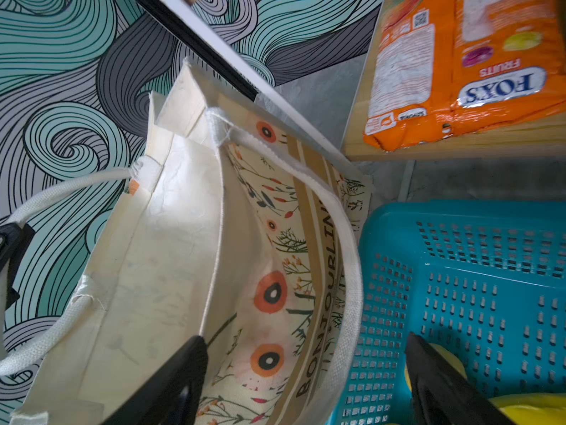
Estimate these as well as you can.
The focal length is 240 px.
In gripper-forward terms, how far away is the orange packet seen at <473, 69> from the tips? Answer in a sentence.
Along the tool axis, the orange packet seen at <473, 69> sits beyond the tool tip by 0.125 meters.
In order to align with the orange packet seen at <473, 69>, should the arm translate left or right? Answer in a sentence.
Measured against the claw, the orange packet seen at <473, 69> lies right.
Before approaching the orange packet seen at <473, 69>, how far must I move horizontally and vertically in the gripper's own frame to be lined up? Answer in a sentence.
To center the orange packet seen at <473, 69> on the tool axis, the gripper moves 0.118 meters to the right and 0.095 meters up.
